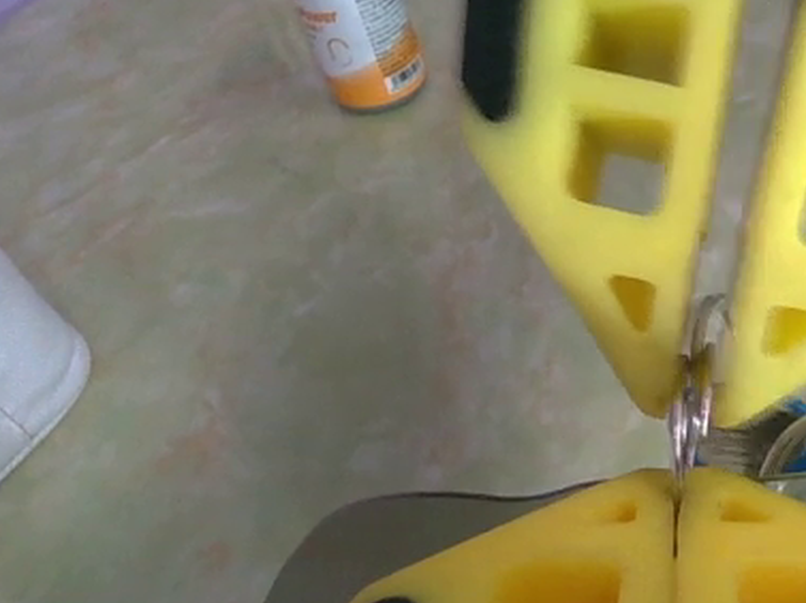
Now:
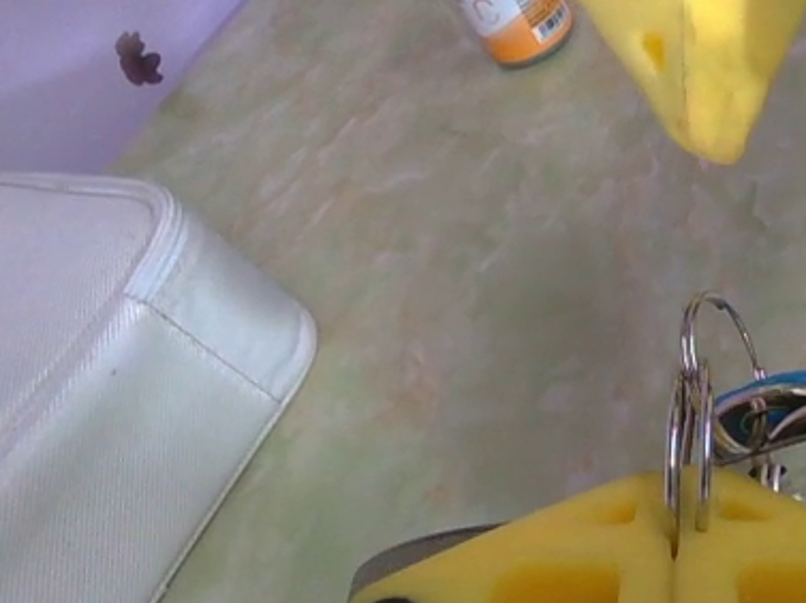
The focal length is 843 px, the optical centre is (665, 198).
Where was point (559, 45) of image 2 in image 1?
[408, 99]
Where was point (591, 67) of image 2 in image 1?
[438, 127]
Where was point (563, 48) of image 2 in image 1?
[412, 102]
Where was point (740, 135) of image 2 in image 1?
moved
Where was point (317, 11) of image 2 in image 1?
[138, 15]
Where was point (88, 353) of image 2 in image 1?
out of view
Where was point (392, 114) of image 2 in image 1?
[213, 138]
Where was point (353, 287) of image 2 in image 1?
[143, 317]
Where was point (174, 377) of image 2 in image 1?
out of view
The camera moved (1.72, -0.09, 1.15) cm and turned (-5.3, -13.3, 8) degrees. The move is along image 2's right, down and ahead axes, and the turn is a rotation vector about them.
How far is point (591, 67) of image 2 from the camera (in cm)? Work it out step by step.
Match in image 1: (438, 127)
Lens distortion: small
Without the rotation = (438, 127) rotated by (5.3, 13.3, -8) degrees = (624, 70)
Shift in x = 624 - 591 = 33 px
Pixels from centre = 624 - 665 = -41 px
Depth = (focal length * move right - pixels from centre * move ahead) / shift = (843 * 1.72 - (-41) * 1.15) / 33 = (1449.96 - (-47.15)) / 33 = 1497.11 / 33 = 45.4 cm
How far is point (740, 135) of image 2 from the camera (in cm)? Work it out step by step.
Match in image 1: it moved, so can't triangulate
Estimated depth: about 12.0 cm
